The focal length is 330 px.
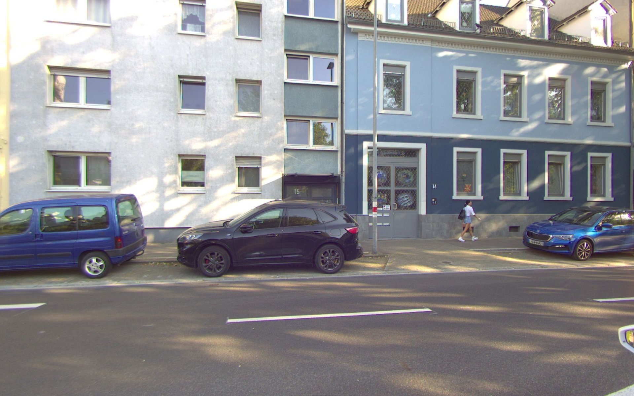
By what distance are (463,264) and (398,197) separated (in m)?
5.24

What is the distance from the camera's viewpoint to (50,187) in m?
10.9

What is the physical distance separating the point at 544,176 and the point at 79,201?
18475 mm

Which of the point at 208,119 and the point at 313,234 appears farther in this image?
the point at 208,119

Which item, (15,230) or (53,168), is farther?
(53,168)

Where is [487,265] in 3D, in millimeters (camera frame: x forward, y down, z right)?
(8587, 1665, 4429)

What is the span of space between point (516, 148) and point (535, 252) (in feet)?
19.0

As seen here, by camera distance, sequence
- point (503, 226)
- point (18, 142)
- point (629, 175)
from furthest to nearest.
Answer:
point (629, 175) > point (503, 226) > point (18, 142)

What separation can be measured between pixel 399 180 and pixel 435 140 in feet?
7.25

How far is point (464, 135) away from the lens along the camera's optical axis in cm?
1378

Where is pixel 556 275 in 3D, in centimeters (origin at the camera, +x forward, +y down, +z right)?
(730, 163, 532)

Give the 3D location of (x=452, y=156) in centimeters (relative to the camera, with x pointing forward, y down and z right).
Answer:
(1372, -179, 561)

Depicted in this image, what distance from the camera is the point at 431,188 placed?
13.6 metres

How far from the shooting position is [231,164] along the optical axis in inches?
474

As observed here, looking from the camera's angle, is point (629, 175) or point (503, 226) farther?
point (629, 175)

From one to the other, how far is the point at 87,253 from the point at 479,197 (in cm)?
1383

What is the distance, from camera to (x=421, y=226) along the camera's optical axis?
13.4m

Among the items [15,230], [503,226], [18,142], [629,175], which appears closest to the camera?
[15,230]

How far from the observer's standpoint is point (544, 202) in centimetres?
1468

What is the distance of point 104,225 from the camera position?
716cm

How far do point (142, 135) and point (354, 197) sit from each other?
26.4 feet

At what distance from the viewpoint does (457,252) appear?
10121mm

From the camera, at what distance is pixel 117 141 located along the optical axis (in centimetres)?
1132
